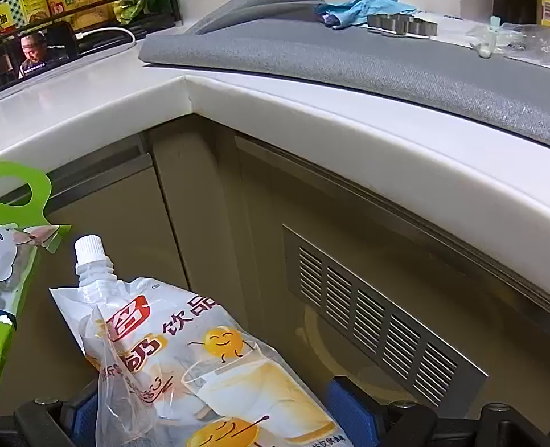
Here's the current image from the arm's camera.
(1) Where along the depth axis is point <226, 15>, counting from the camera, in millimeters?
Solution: 489mm.
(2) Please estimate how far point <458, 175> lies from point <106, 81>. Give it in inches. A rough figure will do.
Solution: 15in.
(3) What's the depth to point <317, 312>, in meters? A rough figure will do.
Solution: 0.41m.
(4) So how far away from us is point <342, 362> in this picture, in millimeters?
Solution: 414mm.
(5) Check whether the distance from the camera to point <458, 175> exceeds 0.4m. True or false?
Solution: False.
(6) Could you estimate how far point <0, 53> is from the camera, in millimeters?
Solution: 559mm.
